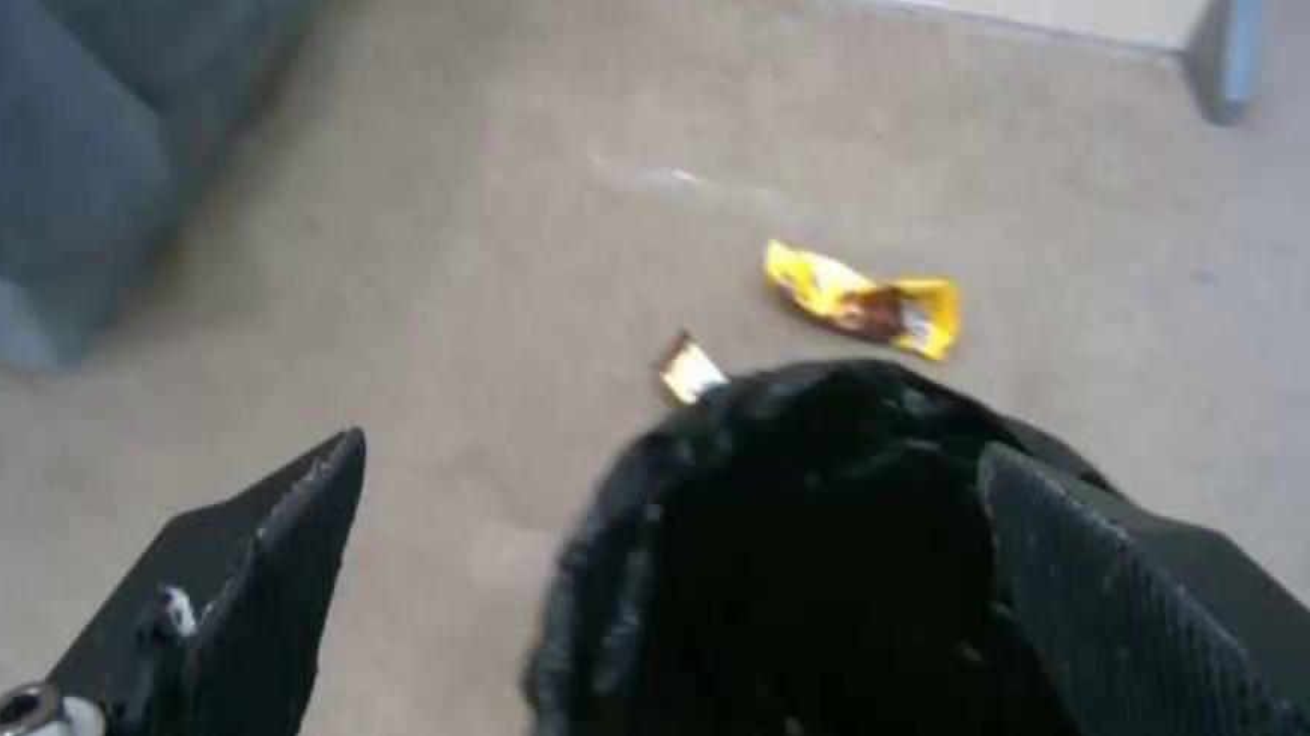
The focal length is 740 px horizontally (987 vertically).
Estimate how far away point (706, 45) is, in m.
0.954
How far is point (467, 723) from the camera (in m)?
0.499
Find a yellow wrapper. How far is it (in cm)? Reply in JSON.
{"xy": [865, 298], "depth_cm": 69.5}
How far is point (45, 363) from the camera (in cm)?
62.7
